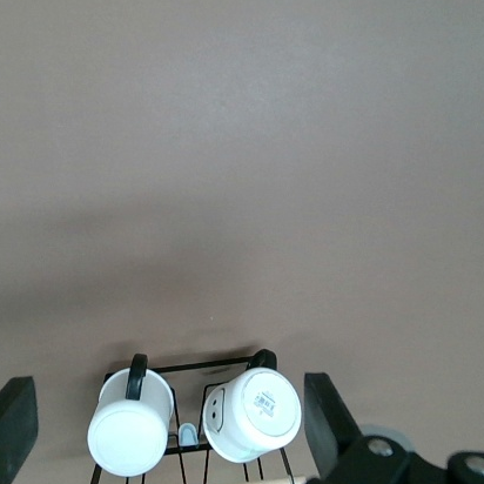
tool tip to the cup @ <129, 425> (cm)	36.0
